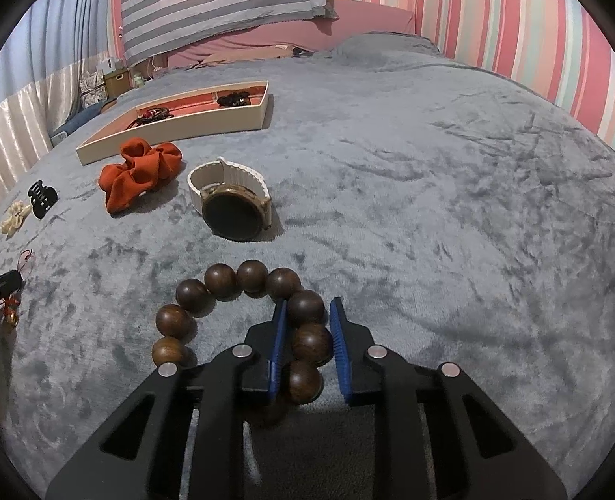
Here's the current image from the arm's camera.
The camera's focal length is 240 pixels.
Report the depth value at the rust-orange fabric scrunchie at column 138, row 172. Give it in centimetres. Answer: 16.2 centimetres
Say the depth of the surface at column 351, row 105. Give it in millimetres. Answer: 357 millimetres
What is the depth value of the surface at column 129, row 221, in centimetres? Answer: 17.2 centimetres
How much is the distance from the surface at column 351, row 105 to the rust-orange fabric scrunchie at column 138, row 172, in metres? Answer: 0.342 metres
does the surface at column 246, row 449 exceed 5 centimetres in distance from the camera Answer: Yes
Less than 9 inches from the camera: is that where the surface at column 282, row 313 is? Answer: Yes
